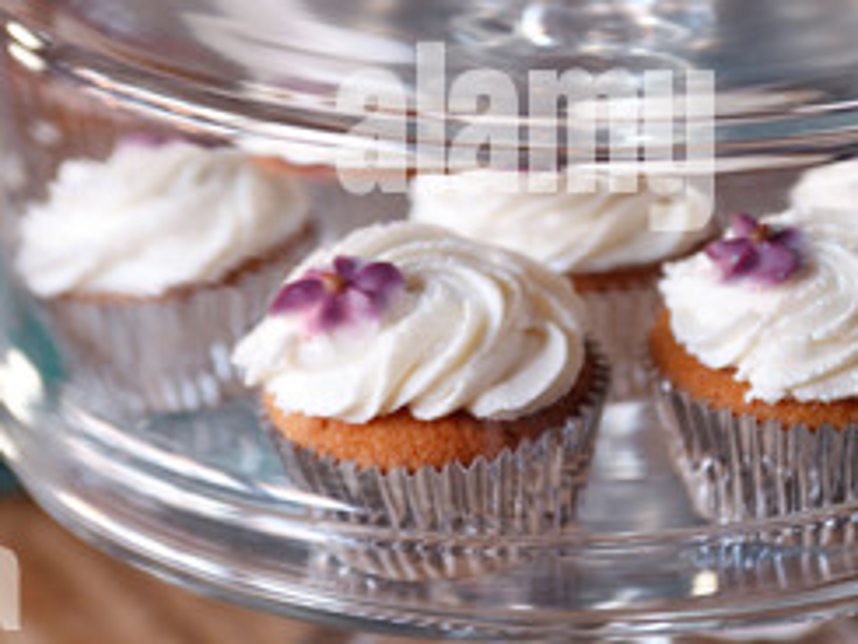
Q1. Q: distance between the white frosting swirl at pixel (x=429, y=337) and the silver foil cupcake liner at pixel (x=457, y=498)? Round it.
A1. 0.03 m

Q2. Could you tell me how long the white frosting swirl at pixel (x=429, y=337) is in the real world? Round it.
A2. 0.07 m

Q3. Hey, how wide's the cupcake at pixel (x=429, y=393)? Round it.
A3. 0.07 m

Q4. How far does the white frosting swirl at pixel (x=429, y=337) lie from the point of view of this shot? Round it.
A4. 0.64 m

